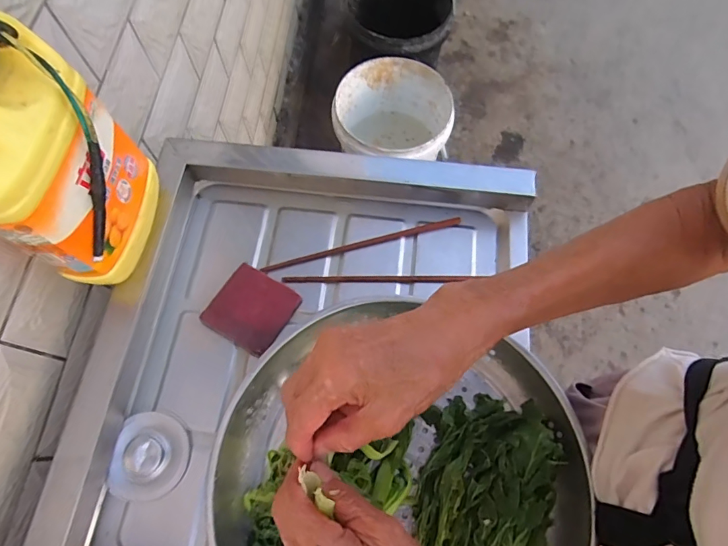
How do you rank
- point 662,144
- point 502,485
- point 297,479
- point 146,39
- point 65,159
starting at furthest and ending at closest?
point 662,144 > point 146,39 > point 502,485 > point 65,159 > point 297,479

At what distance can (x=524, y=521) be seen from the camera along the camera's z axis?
387 millimetres

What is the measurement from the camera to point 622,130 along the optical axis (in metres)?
1.520

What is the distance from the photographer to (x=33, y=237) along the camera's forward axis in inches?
14.06

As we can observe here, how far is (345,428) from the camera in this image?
0.248 metres

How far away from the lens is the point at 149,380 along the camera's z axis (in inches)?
19.10

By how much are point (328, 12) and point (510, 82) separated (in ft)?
2.455

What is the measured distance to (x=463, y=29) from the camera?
1.691 meters

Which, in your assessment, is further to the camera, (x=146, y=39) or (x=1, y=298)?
(x=146, y=39)

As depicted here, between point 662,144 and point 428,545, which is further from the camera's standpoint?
point 662,144

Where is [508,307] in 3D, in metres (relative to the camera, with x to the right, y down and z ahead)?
(0.081, 0.020, 0.250)

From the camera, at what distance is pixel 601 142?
1.503 metres

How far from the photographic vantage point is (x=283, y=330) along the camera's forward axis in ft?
1.654

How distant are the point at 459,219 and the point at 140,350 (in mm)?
400

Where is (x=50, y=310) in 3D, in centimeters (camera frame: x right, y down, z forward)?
(-33.2, 4.0, 46.9)

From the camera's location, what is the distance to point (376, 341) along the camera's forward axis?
9.24 inches

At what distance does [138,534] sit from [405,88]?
1180 millimetres

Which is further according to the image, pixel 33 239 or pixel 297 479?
pixel 33 239

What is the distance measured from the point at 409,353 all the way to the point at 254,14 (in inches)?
41.73

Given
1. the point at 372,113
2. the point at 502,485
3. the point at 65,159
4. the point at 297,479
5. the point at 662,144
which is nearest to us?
the point at 297,479

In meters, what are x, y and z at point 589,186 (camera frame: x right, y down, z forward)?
(0.723, -0.277, 1.417)

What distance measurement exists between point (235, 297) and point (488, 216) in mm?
322

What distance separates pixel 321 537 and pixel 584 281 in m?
0.204
